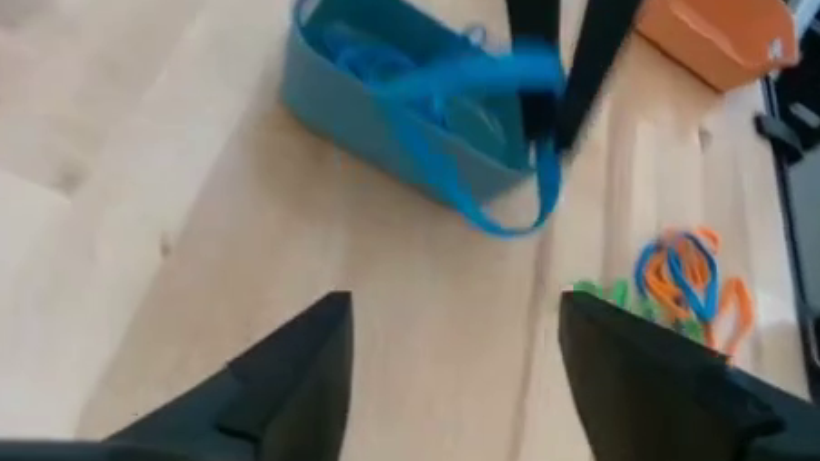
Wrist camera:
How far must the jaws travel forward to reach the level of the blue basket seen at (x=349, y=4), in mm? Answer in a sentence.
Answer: Along where the gripper points, the separation between its tips and the blue basket seen at (x=349, y=4) is 275 mm.
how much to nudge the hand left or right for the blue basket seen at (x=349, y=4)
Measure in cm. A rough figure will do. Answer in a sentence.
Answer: I need to move sideways to line up with the blue basket seen at (x=349, y=4), and the move is 4 cm left.
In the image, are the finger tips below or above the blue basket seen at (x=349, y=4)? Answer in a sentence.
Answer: In the image, the finger tips are below the blue basket seen at (x=349, y=4).
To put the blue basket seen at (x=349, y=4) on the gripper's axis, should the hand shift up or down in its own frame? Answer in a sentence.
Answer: For pointing at the blue basket seen at (x=349, y=4), the required vertical shift in the tool frame is up.
